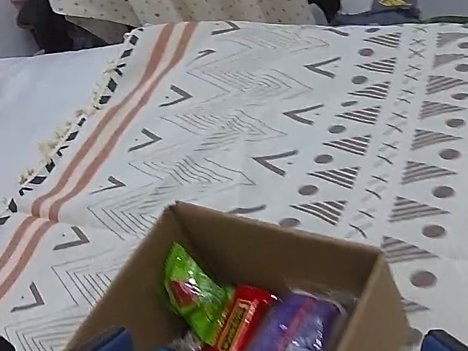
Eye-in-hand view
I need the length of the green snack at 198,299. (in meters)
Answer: About 0.051 metres
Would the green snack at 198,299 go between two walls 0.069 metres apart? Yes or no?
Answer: Yes
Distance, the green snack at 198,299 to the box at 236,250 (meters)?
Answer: About 0.041 metres
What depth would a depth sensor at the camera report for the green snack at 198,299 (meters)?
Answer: About 0.329 metres
